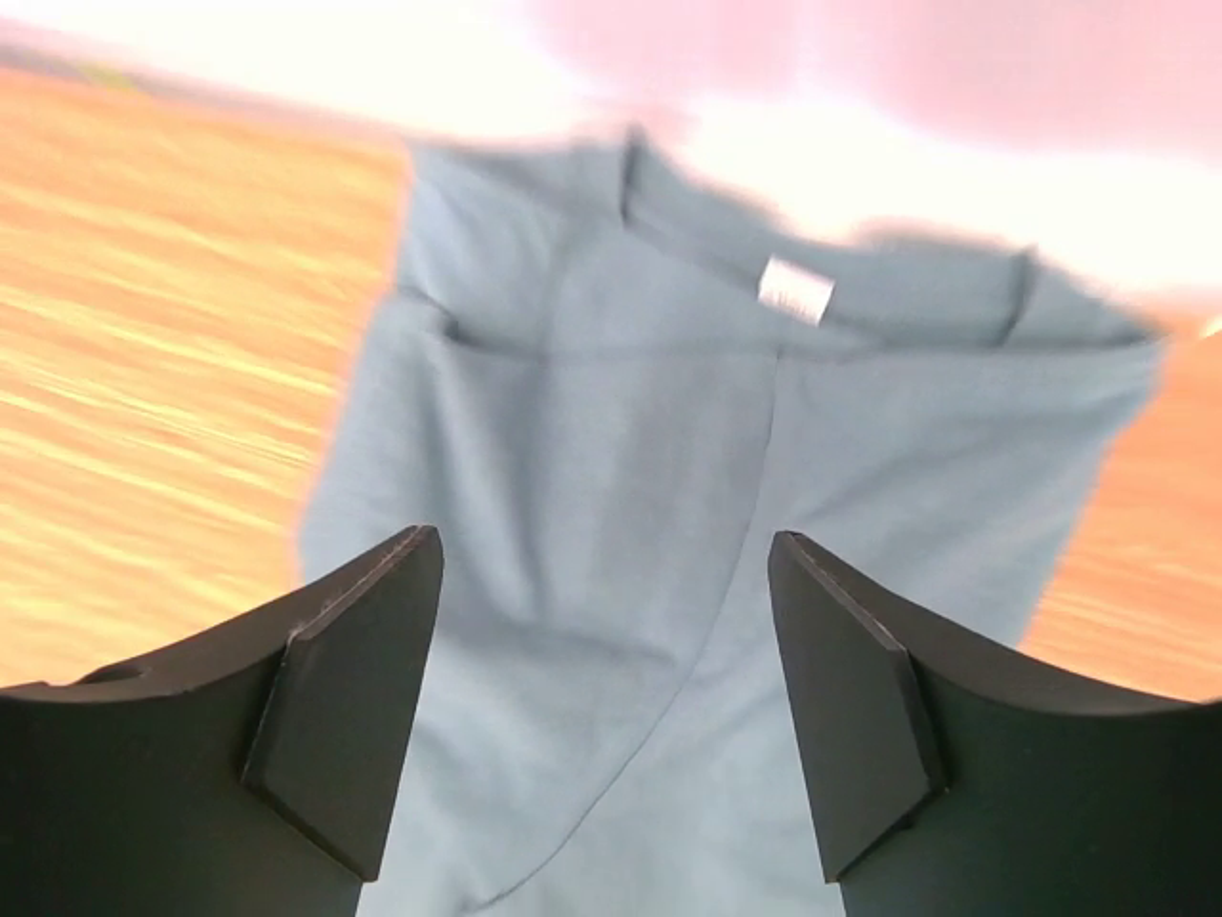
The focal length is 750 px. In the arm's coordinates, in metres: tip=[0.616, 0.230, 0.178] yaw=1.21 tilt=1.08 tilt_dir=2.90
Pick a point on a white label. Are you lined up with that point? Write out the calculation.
White label: at (795, 291)
Where the gripper would land if lowered straight down: (684, 576)
Offset right in the image ~ 0.046 m
Offset up in the image ~ 0.110 m
Image right, in the arm's axes = (cos(yaw), sin(yaw)) = (cos(1.21), sin(1.21)) = (0.353, 0.936)
Image up, in the arm's axes = (-sin(yaw), cos(yaw)) = (-0.936, 0.353)
Move = offset right * image right + offset up * image up = 0.046 * (0.353, 0.936) + 0.110 * (-0.936, 0.353) = (-0.087, 0.082) m
Target = tip + move = (0.616, 0.230) + (-0.087, 0.082) = (0.529, 0.312) m
Length of the move = sqrt((-0.087)**2 + 0.082**2) = 0.120 m
Lined up (within 0.02 m)? 0.120 >= 0.02, so no
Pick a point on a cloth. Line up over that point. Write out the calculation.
Cloth: at (579, 390)
Where the gripper would land if lowered straight down: (684, 576)
Offset right in the image ~ -0.041 m
Offset up in the image ~ 0.075 m
Image right, in the arm's axes = (cos(yaw), sin(yaw)) = (cos(1.21), sin(1.21)) = (0.353, 0.936)
Image up, in the arm's axes = (-sin(yaw), cos(yaw)) = (-0.936, 0.353)
Move = offset right * image right + offset up * image up = -0.041 * (0.353, 0.936) + 0.075 * (-0.936, 0.353) = (-0.085, -0.012) m
Target = tip + move = (0.616, 0.230) + (-0.085, -0.012) = (0.531, 0.218) m
Length of the move = sqrt((-0.085)**2 + (-0.012)**2) = 0.086 m
Already lined up (within 0.02 m)? 0.086 >= 0.02, so no
